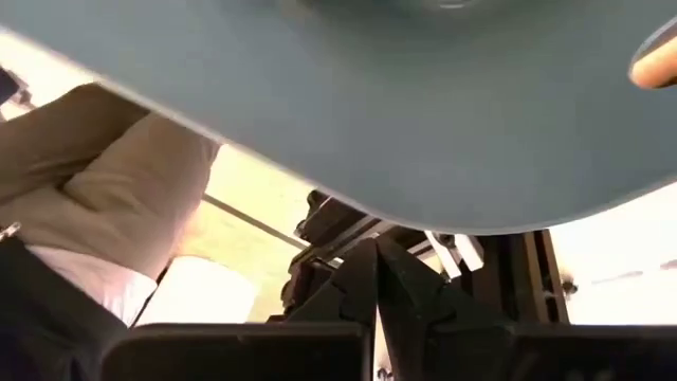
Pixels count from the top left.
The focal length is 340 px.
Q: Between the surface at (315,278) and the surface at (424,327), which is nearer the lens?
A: The surface at (424,327).
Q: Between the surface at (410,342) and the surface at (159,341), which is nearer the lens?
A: The surface at (159,341).
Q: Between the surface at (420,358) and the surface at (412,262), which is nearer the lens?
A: The surface at (420,358).
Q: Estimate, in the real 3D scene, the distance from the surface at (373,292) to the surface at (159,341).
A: 0.043 m.
